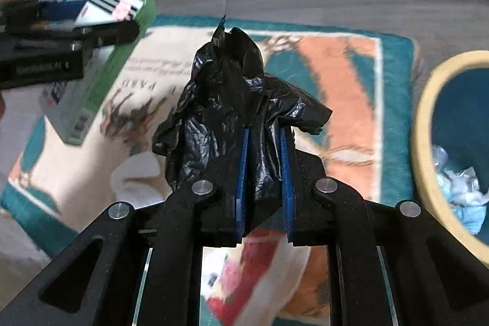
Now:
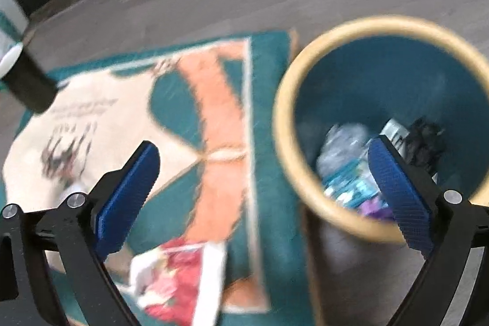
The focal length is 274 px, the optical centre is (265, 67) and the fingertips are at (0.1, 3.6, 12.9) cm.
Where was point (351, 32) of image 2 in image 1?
[481, 60]
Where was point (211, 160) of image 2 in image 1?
[334, 159]
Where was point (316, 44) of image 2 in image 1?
[453, 62]
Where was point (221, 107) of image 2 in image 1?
[349, 103]
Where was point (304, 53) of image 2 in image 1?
[444, 68]
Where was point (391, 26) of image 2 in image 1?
out of view
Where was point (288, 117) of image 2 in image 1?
[429, 130]
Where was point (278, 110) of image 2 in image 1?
[420, 121]
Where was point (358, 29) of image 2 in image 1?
[486, 58]
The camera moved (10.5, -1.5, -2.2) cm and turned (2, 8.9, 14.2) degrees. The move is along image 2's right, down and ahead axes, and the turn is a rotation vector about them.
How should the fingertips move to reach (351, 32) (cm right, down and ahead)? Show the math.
Match in image 1: (481, 60)
Lens distortion: too large to triangulate
Depth by eye ≈ 31.7 cm
Right of the camera ≈ 10.4 cm
Down from the camera ≈ -4.2 cm
Offset = (right, down, depth) − fingertips = (10.4, -4.2, 31.7) − (0.1, 3.6, 12.9) = (10.3, -7.8, 18.8) cm
Is that point where the fingertips would close? no
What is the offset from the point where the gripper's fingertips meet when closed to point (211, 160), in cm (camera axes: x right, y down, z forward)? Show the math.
Match in image 1: (334, 159)
Lens distortion: too large to triangulate
Depth by eye ≈ 27.1 cm
Right of the camera ≈ -5.7 cm
Down from the camera ≈ 9.7 cm
Offset = (right, down, depth) − fingertips = (-5.7, 9.7, 27.1) − (0.1, 3.6, 12.9) = (-5.8, 6.1, 14.2) cm
Is that point where the fingertips would close? no
